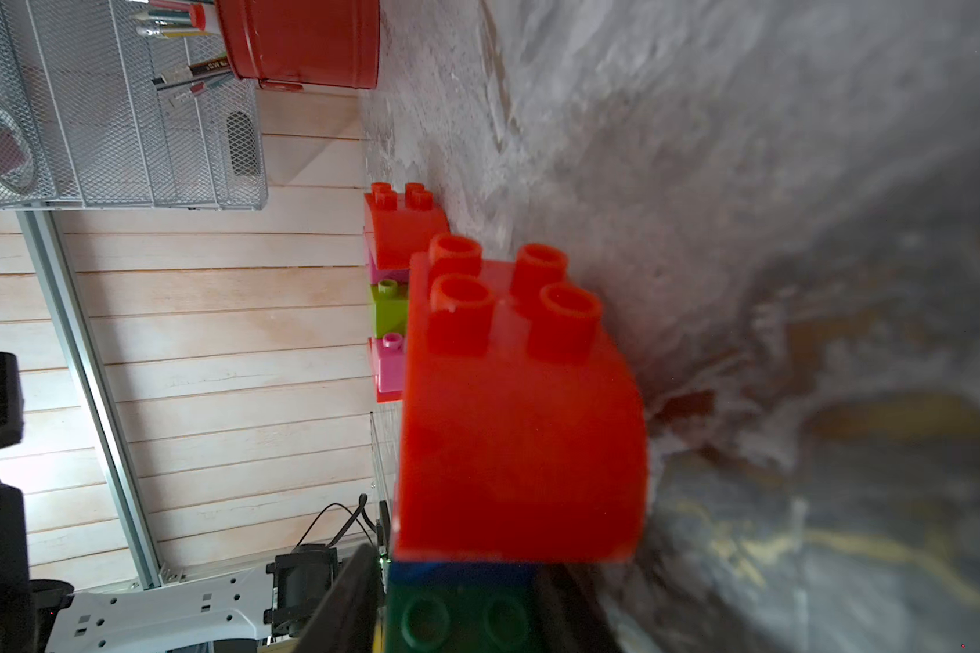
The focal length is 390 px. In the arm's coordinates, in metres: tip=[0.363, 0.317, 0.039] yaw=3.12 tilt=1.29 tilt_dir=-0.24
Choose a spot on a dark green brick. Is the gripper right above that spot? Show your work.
Dark green brick: pixel (464, 628)
Spot straight below the gripper: (550, 544)
Offset right in the image ≈ 0.022 m (measured in the arm's xy plane; from this camera angle, the point appears left of the landing spot)
Offset up in the image ≈ 0.008 m (measured in the arm's xy plane; from this camera angle, the point appears below the landing spot)
Image right, in the arm's axes = (cos(yaw), sin(yaw)) = (cos(3.12), sin(3.12)) = (-1.000, 0.022)
Image up, in the arm's axes = (-sin(yaw), cos(yaw)) = (-0.022, -1.000)
Move = offset right * image right + offset up * image up = 0.022 * (-1.000, 0.022) + 0.008 * (-0.022, -1.000) = (-0.022, -0.008) m
Goal = tip + move = (0.363, 0.317) + (-0.022, -0.008) = (0.341, 0.309) m
Distance to move = sqrt((-0.022)^2 + (-0.008)^2) = 0.023 m
Lined up (within 0.02 m)? 0.023 >= 0.02, so no
